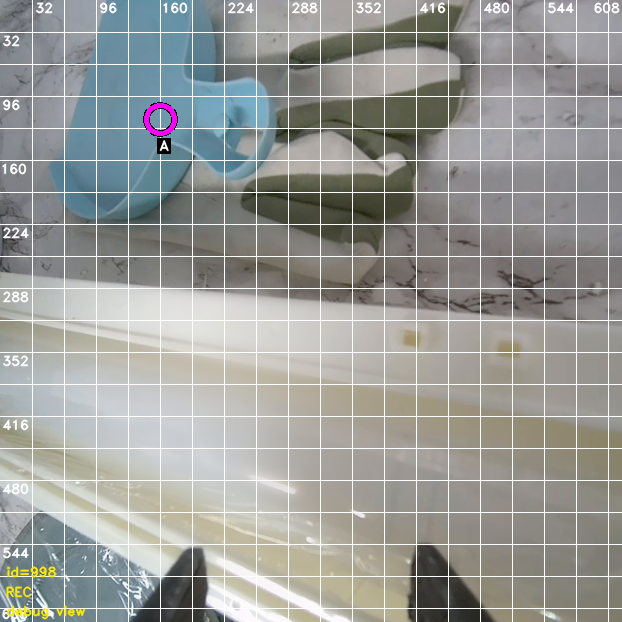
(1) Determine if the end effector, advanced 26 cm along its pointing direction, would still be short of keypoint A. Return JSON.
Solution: {"value": false}
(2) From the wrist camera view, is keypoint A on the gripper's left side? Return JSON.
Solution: {"value": true}
